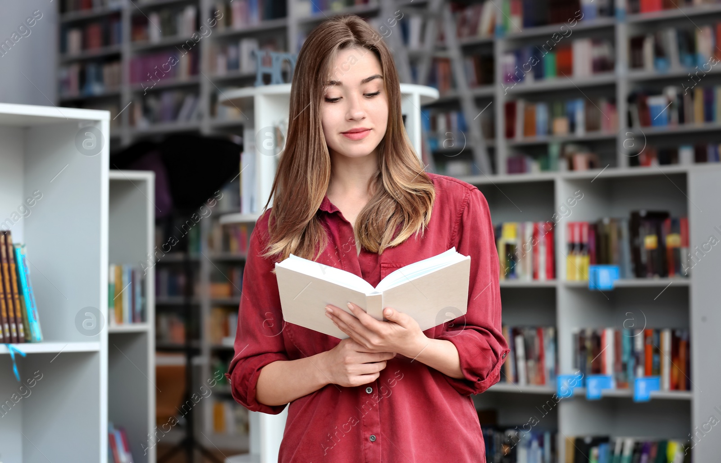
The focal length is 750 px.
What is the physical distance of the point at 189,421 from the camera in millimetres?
4859

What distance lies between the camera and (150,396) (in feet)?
11.8

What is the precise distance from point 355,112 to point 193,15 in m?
5.77

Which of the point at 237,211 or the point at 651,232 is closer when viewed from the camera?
the point at 651,232

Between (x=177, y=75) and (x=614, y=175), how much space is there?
175 inches

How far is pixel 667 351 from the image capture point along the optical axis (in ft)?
10.9

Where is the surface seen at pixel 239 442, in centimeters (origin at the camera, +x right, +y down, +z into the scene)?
(-97, 169, 600)

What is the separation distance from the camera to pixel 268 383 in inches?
50.8

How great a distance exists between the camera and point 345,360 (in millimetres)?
1198

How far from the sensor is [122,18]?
681 cm

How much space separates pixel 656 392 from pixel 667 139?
9.88 feet

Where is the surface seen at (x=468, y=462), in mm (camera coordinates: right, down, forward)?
(178, 380, 1232)

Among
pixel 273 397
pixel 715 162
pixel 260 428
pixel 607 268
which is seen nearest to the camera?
pixel 273 397

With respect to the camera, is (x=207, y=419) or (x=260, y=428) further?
(x=207, y=419)

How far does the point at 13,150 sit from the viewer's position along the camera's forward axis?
2.27 m

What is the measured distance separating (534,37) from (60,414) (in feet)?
16.4

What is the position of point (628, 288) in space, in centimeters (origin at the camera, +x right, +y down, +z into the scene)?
(129, 27, 361)

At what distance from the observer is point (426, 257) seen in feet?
4.15

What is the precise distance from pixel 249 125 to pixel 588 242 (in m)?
1.66

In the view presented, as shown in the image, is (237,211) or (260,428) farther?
(237,211)

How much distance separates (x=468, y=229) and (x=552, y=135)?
497cm

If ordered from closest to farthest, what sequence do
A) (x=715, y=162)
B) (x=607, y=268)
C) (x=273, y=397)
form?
(x=273, y=397) → (x=607, y=268) → (x=715, y=162)

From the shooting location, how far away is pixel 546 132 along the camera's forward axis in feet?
19.8
